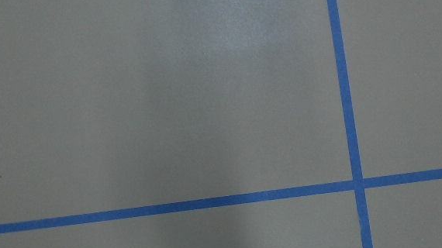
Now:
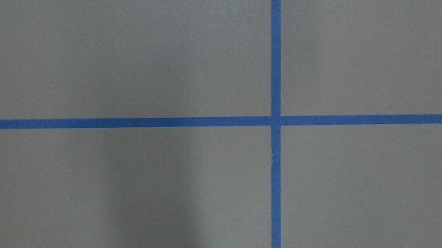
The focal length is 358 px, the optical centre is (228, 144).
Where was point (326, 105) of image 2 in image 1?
[409, 162]
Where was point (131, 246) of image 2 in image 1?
out of view
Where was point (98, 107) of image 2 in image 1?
[175, 191]
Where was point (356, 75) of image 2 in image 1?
[437, 127]
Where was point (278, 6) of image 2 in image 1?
[344, 68]
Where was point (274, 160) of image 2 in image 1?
[362, 226]
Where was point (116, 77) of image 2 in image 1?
[190, 160]
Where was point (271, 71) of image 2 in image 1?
[346, 134]
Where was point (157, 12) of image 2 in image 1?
[222, 90]
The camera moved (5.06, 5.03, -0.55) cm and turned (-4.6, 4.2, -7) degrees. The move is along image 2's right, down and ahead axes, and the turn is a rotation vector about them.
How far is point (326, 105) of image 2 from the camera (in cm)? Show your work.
In image 1: (409, 162)
Lens distortion: small
Without the rotation = (409, 162) rotated by (4.6, -4.2, 7) degrees = (375, 153)
Parallax in x = 375 - 326 = 49 px
Pixels from centre = 375 - 228 = 147 px
Depth = (focal length × move right - pixels from centre × move ahead) / parallax = (358 × 5.06 - 147 × (-0.55)) / 49 = (1811.48 - (-80.85)) / 49 = 1892.33 / 49 = 38.6 cm
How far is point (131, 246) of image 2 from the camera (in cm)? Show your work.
In image 1: out of view, so can't triangulate
Depth ≈ 38.6 cm
